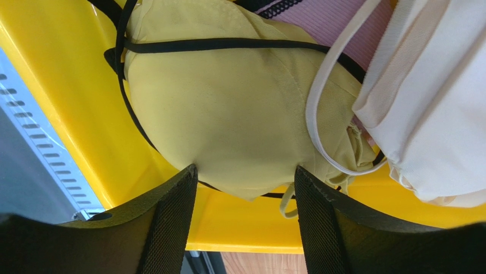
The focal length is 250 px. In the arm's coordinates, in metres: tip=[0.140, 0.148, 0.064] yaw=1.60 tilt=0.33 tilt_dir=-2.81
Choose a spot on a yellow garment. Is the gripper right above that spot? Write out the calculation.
Yellow garment: at (228, 114)
Going straight down, the gripper lands at: (245, 170)
Error right in the picture ≈ -0.010 m
Error up in the picture ≈ 0.036 m
Picture right, in the arm's axes = (cos(yaw), sin(yaw)) = (cos(1.60), sin(1.60)) = (-0.029, 1.000)
Picture up, in the arm's axes = (-sin(yaw), cos(yaw)) = (-1.000, -0.029)
Move = error right × picture right + error up × picture up = -0.010 × (-0.029, 1.000) + 0.036 × (-1.000, -0.029) = (-0.036, -0.011) m
Goal = tip + move = (0.140, 0.148) + (-0.036, -0.011) = (0.104, 0.137) m
Length of the move = √((-0.036)² + (-0.011)²) = 0.038 m
Lined up (within 0.02 m)? 0.038 ≥ 0.02, so no
